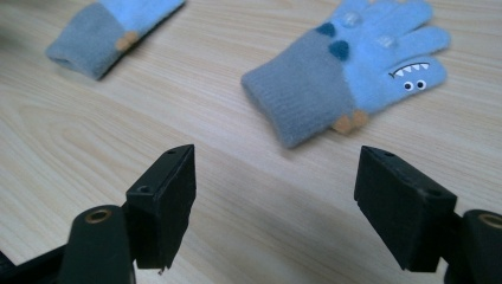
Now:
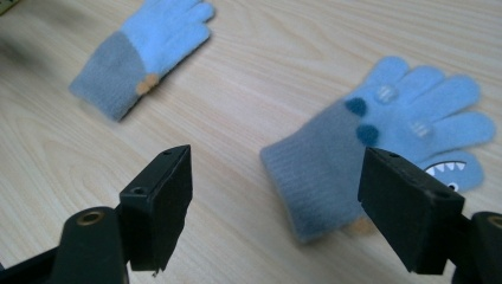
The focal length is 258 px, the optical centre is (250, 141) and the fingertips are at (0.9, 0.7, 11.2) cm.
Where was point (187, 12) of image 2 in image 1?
out of view
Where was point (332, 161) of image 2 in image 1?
[309, 77]
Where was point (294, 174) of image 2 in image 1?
[275, 87]
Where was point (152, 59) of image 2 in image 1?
[130, 21]
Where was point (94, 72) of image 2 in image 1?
[72, 36]
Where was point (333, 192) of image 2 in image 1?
[313, 97]
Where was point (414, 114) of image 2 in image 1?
[379, 32]
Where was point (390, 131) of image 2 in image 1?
[359, 47]
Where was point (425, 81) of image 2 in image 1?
[385, 6]
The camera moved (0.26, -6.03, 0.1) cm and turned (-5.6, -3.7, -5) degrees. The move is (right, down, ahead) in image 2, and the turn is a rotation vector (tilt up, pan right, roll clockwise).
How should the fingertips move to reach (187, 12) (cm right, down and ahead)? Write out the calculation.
In image 1: out of view, so can't triangulate
Depth ~ 22.1 cm
Right of the camera ~ -5.4 cm
Down from the camera ~ -11.2 cm
Offset = (right, down, depth) - fingertips = (-5.4, -11.2, 22.1) - (0.9, 0.7, 11.2) = (-6.3, -11.9, 10.9) cm
Between the fingers? no
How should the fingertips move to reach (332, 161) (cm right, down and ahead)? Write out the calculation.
In image 1: (309, 77)
Lens distortion: small
Without the rotation = (309, 77) rotated by (5.6, 3.7, 5) degrees = (336, 55)
Shift in y = 55 - 161 = -106 px
Pixels from centre = 55 - 141 = -86 px
Depth = (focal length * move down - pixels from centre * move ahead) / shift = (258 * (-6.03) - (-86) * 0.1) / (-106) = (-1555.74 - (-8.6)) / (-106) = -1547.14 / (-106) = 14.6 cm
Right of the camera = (x - centre x) * depth / focal length = (332 - 250) * 14.6 / 258 = 4.6 cm
Down from the camera = (y - centre y) * depth / focal length = (161 - 141) * 14.6 / 258 = 1.1 cm
Offset = (right, down, depth) - fingertips = (4.6, 1.1, 14.6) - (0.9, 0.7, 11.2) = (3.7, 0.4, 3.4) cm
Between the fingers? no
